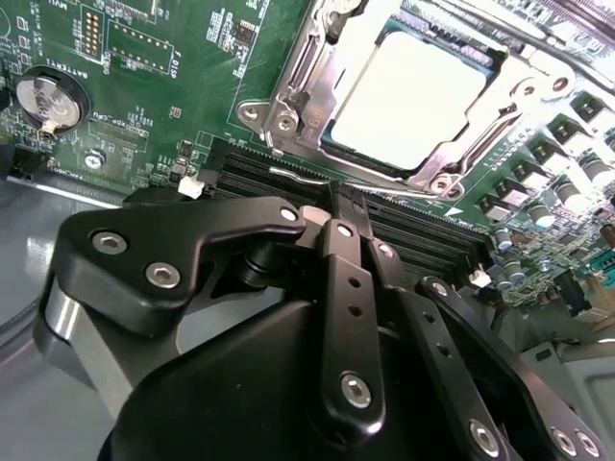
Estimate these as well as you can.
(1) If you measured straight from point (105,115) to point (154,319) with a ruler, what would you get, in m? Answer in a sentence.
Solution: The distance separating point (105,115) and point (154,319) is roughly 0.105 m.
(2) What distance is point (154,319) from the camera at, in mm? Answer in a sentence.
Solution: Along the camera's viewing axis, point (154,319) is 69 mm out.
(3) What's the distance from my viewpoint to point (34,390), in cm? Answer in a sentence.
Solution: In this image, the depth of point (34,390) is roughly 11.5 cm.
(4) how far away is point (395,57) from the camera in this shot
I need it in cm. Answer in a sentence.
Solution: The distance between the lens and point (395,57) is 11.7 cm.
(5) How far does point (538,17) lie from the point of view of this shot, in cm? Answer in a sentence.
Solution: Looking through the camera, point (538,17) is about 11.4 cm away.
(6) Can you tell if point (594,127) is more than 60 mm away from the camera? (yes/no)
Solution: Yes
